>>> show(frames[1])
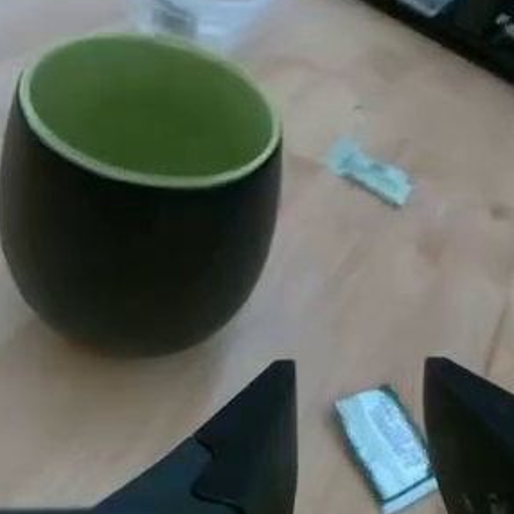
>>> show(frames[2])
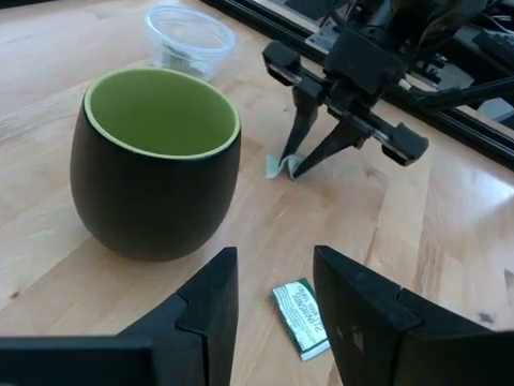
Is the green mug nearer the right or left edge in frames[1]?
left

